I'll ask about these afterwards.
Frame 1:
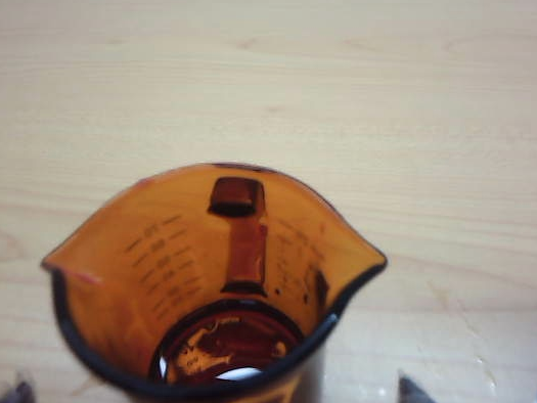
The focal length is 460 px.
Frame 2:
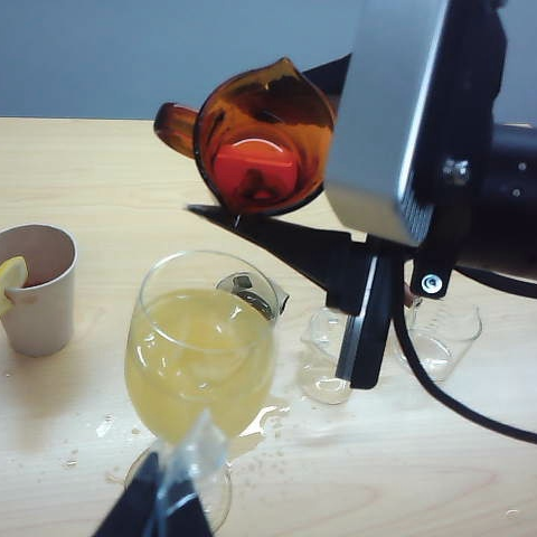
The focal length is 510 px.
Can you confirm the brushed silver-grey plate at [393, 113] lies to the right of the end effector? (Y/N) Y
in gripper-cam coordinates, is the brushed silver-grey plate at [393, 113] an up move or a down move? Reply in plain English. Needs to go up.
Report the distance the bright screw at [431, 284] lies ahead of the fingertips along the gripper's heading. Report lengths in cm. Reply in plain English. Estimated 11.1 centimeters.
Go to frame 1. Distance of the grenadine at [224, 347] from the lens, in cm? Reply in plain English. That's 14.3 centimeters.
